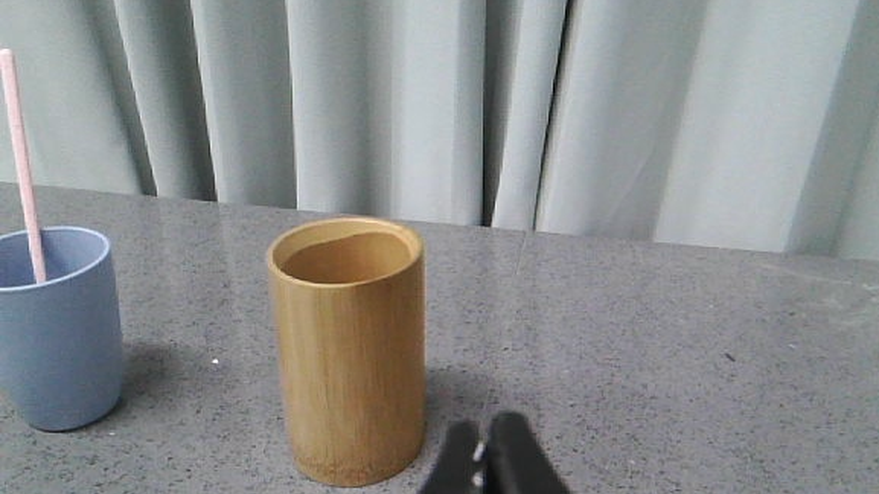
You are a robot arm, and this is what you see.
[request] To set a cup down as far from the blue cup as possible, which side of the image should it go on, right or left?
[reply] right
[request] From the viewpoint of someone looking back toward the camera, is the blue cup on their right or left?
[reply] right
